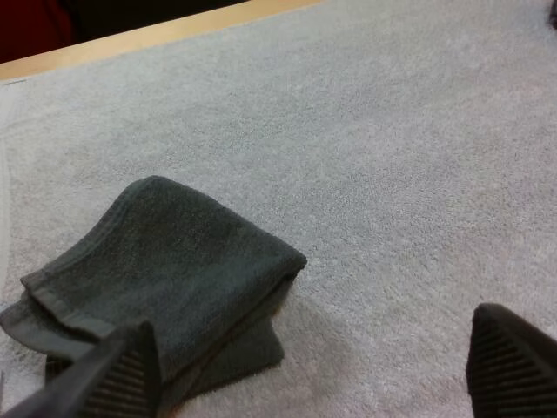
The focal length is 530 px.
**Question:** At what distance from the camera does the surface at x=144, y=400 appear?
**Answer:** I'd estimate 9.5 centimetres.

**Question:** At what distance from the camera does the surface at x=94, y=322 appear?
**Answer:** I'd estimate 31.2 centimetres.

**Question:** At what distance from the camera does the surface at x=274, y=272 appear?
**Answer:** I'd estimate 33.2 centimetres.

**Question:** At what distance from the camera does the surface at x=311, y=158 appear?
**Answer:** I'd estimate 46.4 centimetres.

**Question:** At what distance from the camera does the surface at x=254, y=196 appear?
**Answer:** I'd estimate 44.3 centimetres.

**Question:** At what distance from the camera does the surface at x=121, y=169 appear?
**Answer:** I'd estimate 48.8 centimetres.

